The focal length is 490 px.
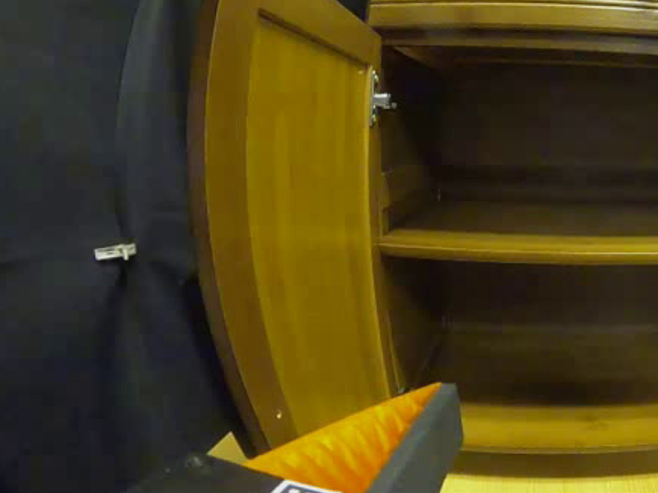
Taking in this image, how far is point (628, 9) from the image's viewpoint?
1.038 ft

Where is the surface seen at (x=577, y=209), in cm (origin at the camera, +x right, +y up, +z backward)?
(34.3, 5.4, -60.5)

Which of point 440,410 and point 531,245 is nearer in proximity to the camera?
point 440,410

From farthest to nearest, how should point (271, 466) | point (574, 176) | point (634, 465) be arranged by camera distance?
1. point (574, 176)
2. point (634, 465)
3. point (271, 466)

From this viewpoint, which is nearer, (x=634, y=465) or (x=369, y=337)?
(x=369, y=337)

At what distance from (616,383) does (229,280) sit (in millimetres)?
653

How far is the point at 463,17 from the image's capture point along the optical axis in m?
0.385

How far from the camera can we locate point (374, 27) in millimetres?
423

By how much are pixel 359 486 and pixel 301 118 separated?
239mm

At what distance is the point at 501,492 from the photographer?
54.6 centimetres

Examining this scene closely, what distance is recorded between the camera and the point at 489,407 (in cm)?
64.5

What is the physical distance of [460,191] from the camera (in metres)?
0.796

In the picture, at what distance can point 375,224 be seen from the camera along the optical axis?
474 mm

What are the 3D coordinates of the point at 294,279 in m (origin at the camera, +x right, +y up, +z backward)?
(-0.022, -0.022, -0.296)

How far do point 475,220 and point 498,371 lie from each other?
1.070 ft

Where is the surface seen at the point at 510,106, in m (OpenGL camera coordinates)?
(0.292, 0.263, -0.724)

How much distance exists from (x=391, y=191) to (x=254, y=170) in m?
0.309

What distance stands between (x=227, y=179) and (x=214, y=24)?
0.073m

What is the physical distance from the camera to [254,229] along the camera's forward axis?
0.801 ft

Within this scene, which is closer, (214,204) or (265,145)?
(214,204)

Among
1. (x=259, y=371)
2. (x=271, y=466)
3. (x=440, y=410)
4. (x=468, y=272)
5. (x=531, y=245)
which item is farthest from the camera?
(x=468, y=272)

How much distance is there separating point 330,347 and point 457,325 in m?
0.602

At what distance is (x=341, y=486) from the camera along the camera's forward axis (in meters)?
0.103
